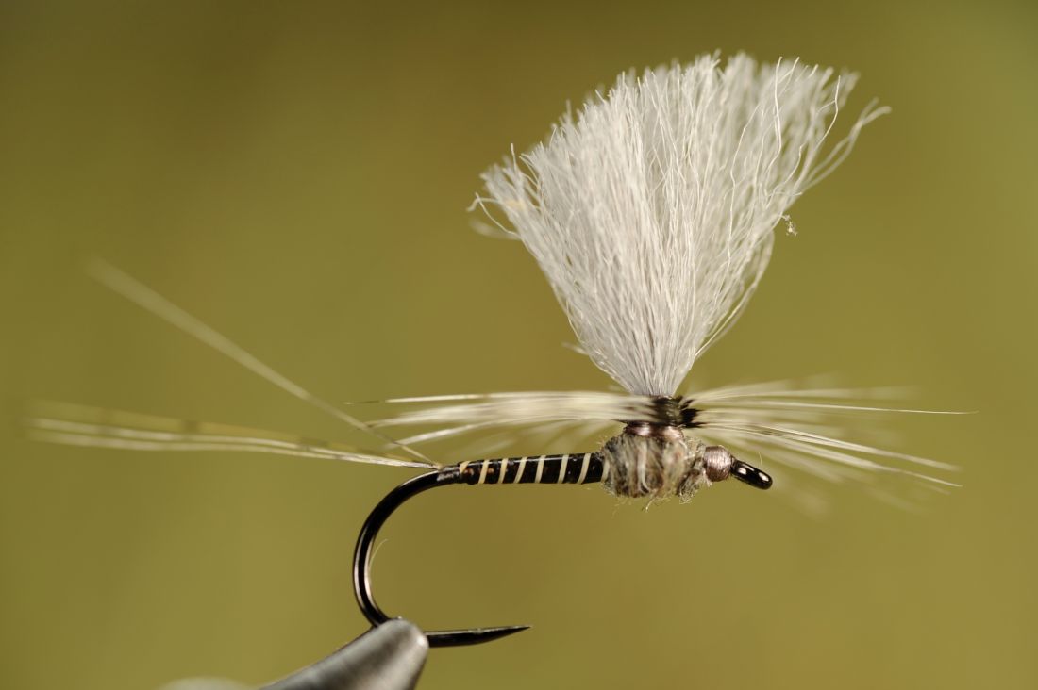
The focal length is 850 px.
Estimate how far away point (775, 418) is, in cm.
2.5
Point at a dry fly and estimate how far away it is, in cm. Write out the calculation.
Location: (627, 297)
Endpoints: (48, 440), (882, 110)
Apparent size = √((882 - 48)² + (440 - 110)²) = 897 px
True size ≈ 2.6 cm
Distance from the camera = focal length × true size / apparent size = 850 × 2.6 / 897 = 2.5 cm
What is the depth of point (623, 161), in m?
0.024
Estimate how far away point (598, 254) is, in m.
0.024
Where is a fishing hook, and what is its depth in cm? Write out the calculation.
Location: (480, 476)
Endpoints: (353, 566), (733, 457)
Apparent size = √((733 - 353)² + (566 - 457)²) = 395 px
True size ≈ 1.1 cm
Distance from the camera = focal length × true size / apparent size = 850 × 1.1 / 395 = 2.4 cm
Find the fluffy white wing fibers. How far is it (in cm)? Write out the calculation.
Location: (670, 204)
Endpoints: (563, 306), (807, 66)
Apparent size = √((807 - 563)² + (306 - 66)²) = 342 px
True size ≈ 1.0 cm
Distance from the camera = focal length × true size / apparent size = 850 × 1.0 / 342 = 2.5 cm
